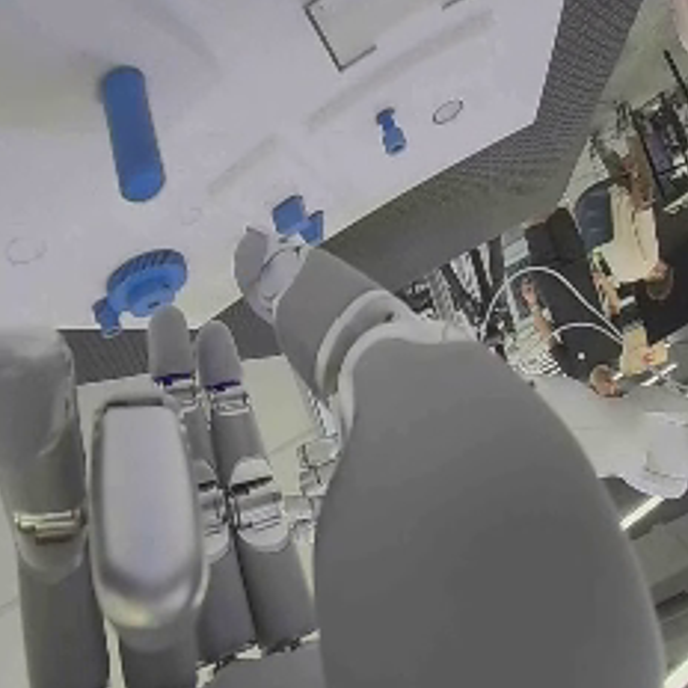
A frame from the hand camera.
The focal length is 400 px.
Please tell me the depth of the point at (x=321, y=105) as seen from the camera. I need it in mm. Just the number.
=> 195
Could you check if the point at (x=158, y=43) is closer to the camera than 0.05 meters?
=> No.
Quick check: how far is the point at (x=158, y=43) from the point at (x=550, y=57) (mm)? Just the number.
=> 242
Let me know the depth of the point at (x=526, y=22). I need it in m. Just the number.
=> 0.191
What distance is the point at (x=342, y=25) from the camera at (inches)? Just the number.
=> 5.9
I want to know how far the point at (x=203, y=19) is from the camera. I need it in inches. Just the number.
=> 4.9
